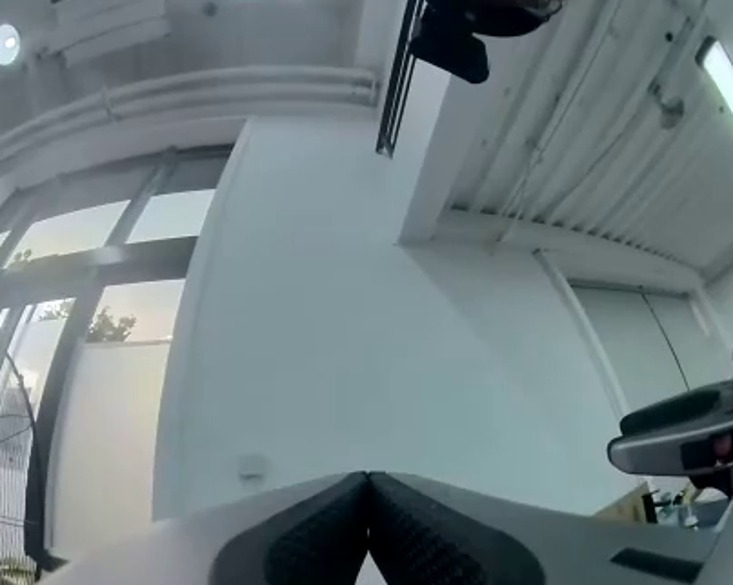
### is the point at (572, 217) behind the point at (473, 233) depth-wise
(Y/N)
Y

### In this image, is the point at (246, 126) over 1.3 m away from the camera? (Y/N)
Y

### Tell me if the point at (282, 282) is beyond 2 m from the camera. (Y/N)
N

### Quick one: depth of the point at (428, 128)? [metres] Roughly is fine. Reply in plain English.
I'd estimate 1.3 m.

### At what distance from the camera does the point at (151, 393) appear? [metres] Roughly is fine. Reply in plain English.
Looks like 1.3 m.

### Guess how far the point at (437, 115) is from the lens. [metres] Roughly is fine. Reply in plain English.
Roughly 1.2 m from the viewpoint.

